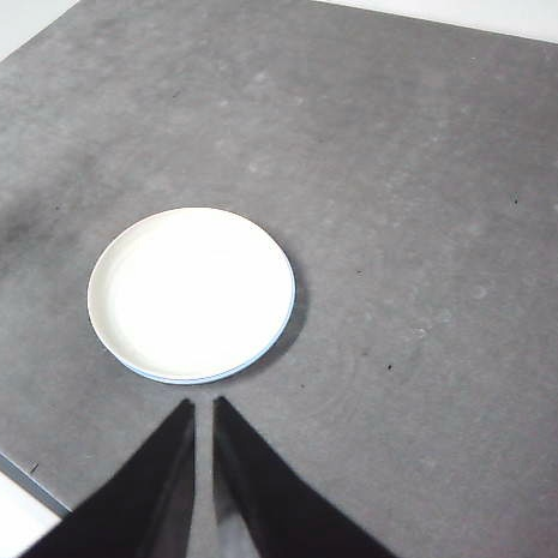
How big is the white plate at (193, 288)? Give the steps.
True span ≈ 19.8 cm
Edge pixels: (122, 362), (258, 226)
Span in the image = √((258 - 122)² + (362 - 226)²) = 192 px
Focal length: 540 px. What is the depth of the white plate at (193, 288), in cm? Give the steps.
Distance from the camera = focal length × true span / span in the image = 540 × 19.8 / 192 = 55.7 cm
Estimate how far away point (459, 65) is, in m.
0.700
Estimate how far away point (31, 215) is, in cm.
67.5
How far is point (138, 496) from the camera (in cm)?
8.1
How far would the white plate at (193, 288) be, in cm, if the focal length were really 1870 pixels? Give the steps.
Distance from the camera = focal length × true span / span in the image = 1870 × 19.8 / 192 = 192.8 cm
